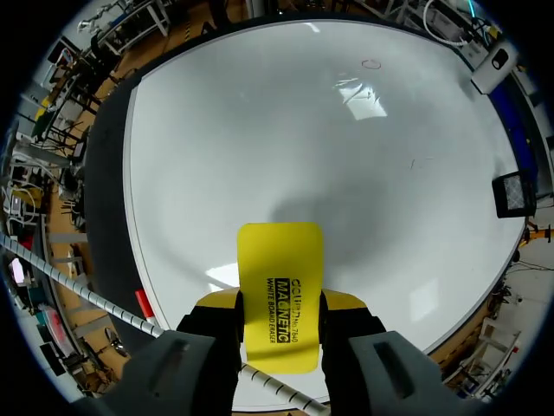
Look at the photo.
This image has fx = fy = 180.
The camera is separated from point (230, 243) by 163 mm.
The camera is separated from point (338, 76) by 174 mm.
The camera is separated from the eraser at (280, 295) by 92 mm.
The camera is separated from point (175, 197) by 169 mm.
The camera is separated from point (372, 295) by 153 mm.
